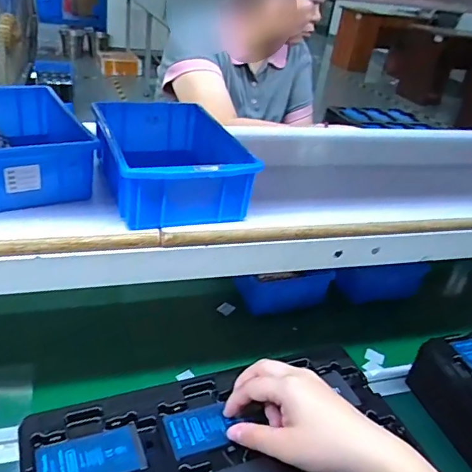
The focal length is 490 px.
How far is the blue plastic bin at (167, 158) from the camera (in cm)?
52.5
